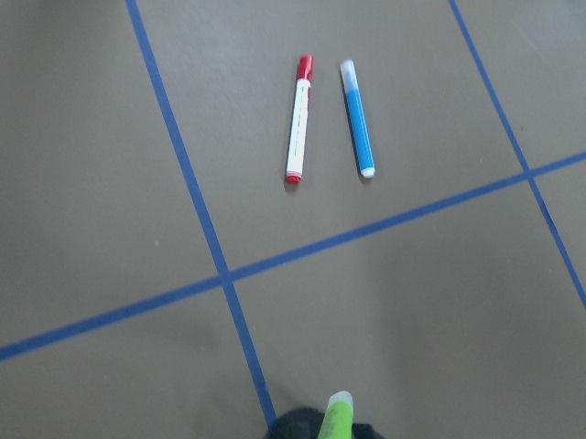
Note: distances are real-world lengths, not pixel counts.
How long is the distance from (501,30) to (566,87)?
0.396 feet

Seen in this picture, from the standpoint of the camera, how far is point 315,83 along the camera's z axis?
47.0 centimetres

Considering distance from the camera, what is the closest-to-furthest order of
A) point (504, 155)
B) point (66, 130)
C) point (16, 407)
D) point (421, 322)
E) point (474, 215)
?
point (16, 407) < point (66, 130) < point (421, 322) < point (474, 215) < point (504, 155)

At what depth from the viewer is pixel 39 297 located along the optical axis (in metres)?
0.345

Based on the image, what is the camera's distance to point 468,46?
0.549m

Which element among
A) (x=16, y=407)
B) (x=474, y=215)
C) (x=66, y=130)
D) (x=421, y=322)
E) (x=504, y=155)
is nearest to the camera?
(x=16, y=407)

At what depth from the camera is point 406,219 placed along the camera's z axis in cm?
45.9

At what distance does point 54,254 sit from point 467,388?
412 millimetres

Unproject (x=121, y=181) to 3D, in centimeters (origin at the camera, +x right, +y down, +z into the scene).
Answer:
(-15.7, -3.3, 38.5)

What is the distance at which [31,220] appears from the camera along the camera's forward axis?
357mm

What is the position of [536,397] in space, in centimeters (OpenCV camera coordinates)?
(26.0, 19.2, 45.0)

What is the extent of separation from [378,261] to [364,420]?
6.00 inches

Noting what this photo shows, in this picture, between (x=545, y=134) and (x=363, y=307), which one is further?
(x=545, y=134)

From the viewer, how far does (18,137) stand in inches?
14.56

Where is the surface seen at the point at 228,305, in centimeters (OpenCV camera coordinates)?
(-5.9, 7.9, 38.5)

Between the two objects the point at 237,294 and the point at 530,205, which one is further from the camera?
the point at 530,205

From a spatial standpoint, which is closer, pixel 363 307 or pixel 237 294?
pixel 237 294

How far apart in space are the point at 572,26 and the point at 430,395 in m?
0.570

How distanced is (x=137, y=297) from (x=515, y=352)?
15.51 inches

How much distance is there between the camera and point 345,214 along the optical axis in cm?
44.0

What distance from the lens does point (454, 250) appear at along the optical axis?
18.38 inches

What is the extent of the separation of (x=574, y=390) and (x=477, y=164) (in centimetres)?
27.5

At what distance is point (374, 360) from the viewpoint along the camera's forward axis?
16.16 inches
